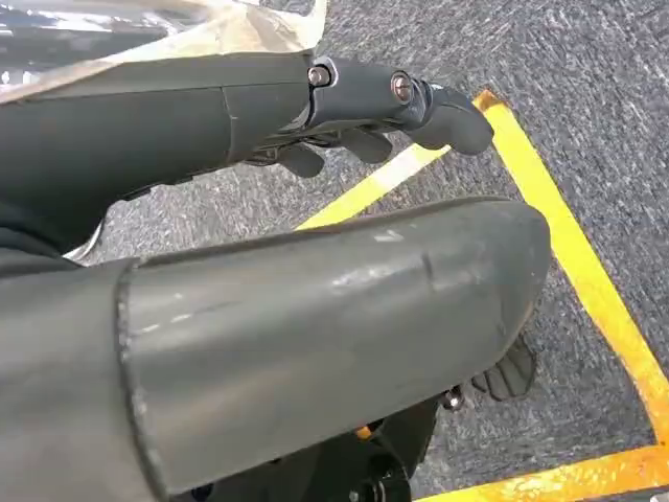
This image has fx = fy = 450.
1. Please tell me the depth of pixel (471, 164) as seen from the camera. Measure in inches.
Maybe 20.6 inches.
2. The yellow floor tape at (592, 302) is how far from the camera (inches)?
It's about 17.3 inches away.
3. Is pixel (443, 35) at less than 14 inches from the camera? (Y/N)
N
4. Estimate the camera's range to pixel (627, 130). Measure in inches.
Around 16.5 inches.
5. Pixel (660, 318) is how far from the yellow floor tape at (592, 302) (inches)?
The distance is about 2.4 inches.
6. Can you tell how far pixel (654, 207) is from the camera (inches)?
I'd estimate 16.0 inches.
7. Tell me how far it is between pixel (443, 35) and pixel (479, 173). Measure in inches.
roughly 6.9 inches
